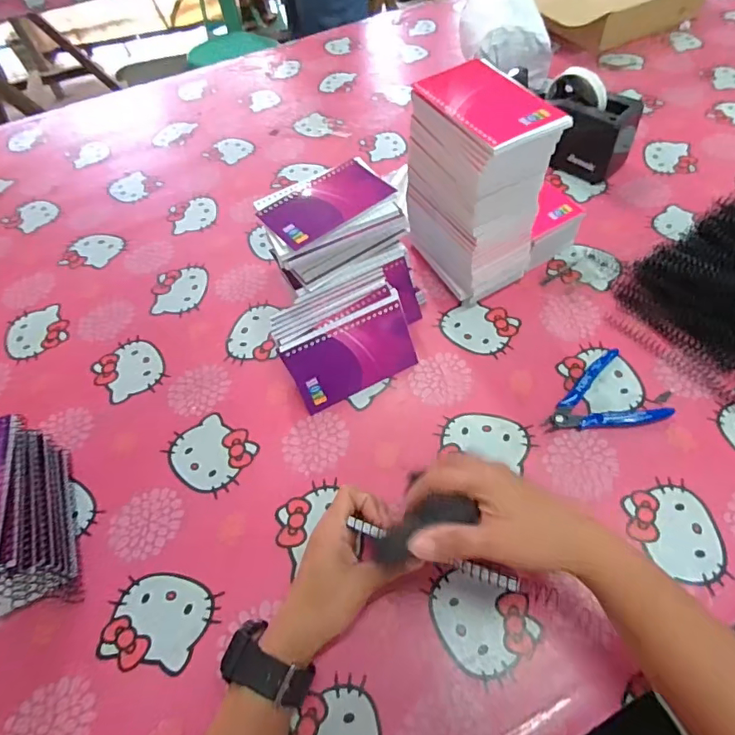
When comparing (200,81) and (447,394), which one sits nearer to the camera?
(447,394)

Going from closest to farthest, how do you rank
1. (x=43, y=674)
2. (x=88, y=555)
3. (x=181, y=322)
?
(x=43, y=674), (x=88, y=555), (x=181, y=322)

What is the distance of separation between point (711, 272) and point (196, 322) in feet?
1.954

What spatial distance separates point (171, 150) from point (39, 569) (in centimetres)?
69.7

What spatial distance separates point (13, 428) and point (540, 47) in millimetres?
871

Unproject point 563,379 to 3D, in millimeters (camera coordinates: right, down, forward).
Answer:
(207, 12, 504)

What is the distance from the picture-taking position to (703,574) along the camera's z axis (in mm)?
399

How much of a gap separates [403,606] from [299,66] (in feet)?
3.301

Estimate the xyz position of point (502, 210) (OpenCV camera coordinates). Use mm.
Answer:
(134, -155, 465)

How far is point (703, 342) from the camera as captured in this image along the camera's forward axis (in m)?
0.506

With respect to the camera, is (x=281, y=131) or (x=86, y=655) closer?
(x=86, y=655)

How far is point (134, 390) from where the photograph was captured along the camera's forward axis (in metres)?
0.569

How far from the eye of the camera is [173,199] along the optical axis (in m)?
0.758

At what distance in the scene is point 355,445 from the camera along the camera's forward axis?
0.497 metres

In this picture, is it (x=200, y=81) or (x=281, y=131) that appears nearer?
(x=281, y=131)

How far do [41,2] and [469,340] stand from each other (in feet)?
6.015

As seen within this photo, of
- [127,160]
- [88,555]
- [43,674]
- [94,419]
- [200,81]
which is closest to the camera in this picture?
[43,674]

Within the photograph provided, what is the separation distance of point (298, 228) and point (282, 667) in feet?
1.223

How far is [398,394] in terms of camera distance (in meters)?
0.522

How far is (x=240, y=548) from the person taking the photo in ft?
1.500

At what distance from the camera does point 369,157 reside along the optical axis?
0.767 m

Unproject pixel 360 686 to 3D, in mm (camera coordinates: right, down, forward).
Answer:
(-4, 241, 391)

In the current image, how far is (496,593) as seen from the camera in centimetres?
41.1
